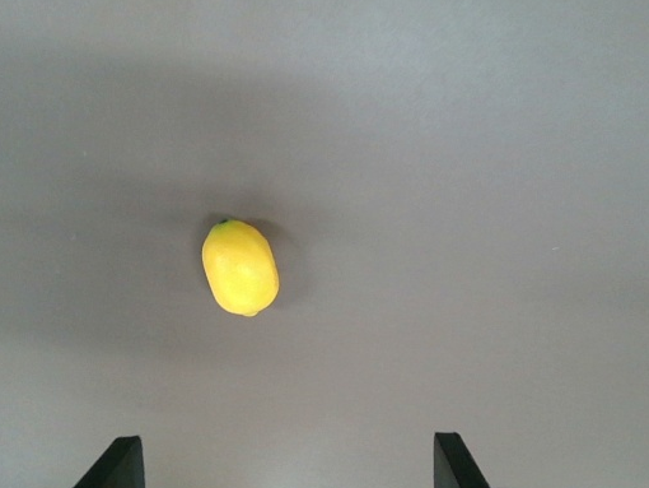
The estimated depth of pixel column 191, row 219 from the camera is 462 mm.
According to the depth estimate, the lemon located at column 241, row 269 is 422 mm from the camera.
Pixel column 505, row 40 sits 412 mm from the camera.
